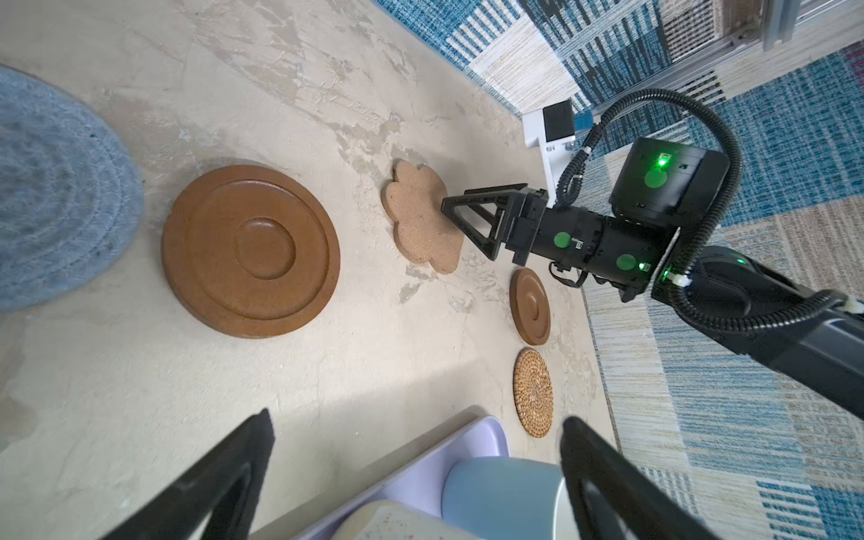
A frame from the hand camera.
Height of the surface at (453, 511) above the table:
1.9 centimeters
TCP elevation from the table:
13.8 centimeters
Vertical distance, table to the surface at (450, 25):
2.0 centimeters
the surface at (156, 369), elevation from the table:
0.0 centimeters
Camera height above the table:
21.5 centimeters
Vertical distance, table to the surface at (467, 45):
1.6 centimeters
